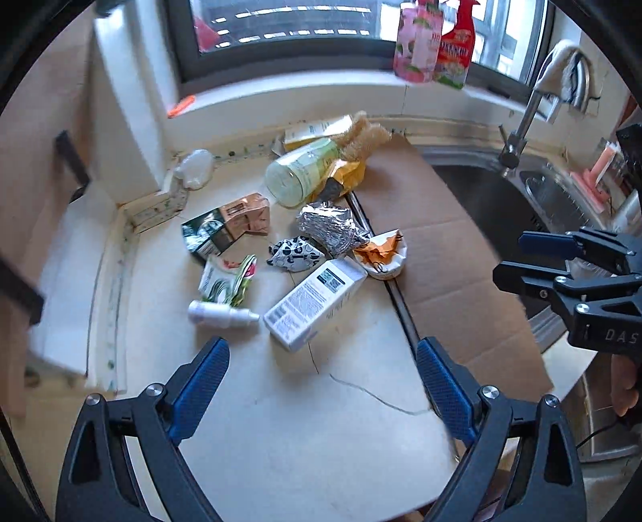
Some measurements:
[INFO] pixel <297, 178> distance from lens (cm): 27.8
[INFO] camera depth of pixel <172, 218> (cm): 32.6
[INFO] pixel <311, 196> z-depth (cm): 31.0
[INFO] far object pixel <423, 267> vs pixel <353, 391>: pixel <423, 267>
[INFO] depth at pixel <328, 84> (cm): 33.4
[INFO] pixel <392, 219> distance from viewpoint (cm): 30.5
